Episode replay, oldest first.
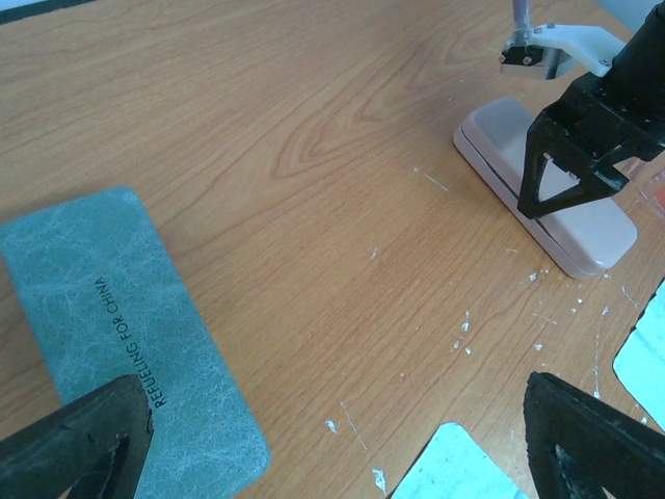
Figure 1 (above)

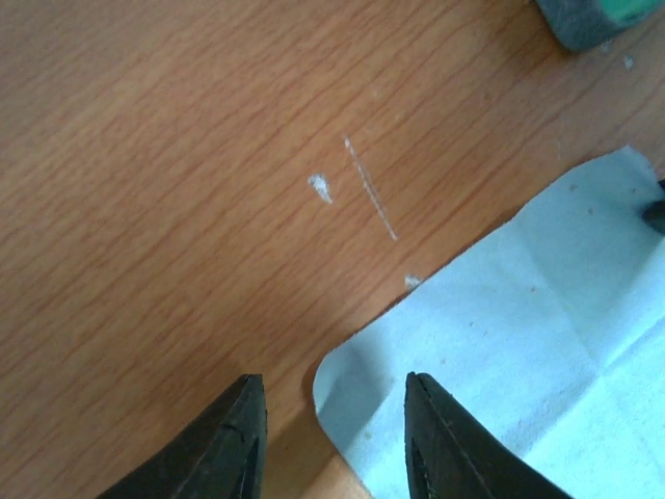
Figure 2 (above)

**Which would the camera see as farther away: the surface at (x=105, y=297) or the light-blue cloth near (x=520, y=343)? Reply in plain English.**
Looking at the surface at (x=105, y=297) and the light-blue cloth near (x=520, y=343), the one further back is the light-blue cloth near (x=520, y=343).

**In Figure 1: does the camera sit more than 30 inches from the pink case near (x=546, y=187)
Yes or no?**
no

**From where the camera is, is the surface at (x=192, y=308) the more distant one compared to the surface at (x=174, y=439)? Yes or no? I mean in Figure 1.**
yes

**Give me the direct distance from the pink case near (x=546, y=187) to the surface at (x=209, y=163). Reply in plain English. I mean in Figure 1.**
A string stretched from the pink case near (x=546, y=187) to the surface at (x=209, y=163) would measure 9.9 inches.

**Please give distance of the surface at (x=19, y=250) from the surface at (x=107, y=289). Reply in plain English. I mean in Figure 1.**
Measured point to point, the surface at (x=19, y=250) and the surface at (x=107, y=289) are 1.7 inches apart.

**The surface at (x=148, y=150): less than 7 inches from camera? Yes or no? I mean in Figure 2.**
yes

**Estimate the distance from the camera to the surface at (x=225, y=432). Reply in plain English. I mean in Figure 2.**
The distance from the camera to the surface at (x=225, y=432) is 2.7 inches.

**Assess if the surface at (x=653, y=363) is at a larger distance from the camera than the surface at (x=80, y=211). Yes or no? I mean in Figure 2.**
yes

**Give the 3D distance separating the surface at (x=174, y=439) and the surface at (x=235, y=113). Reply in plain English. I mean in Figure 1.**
The estimated distance from the surface at (x=235, y=113) to the surface at (x=174, y=439) is 8.7 inches.

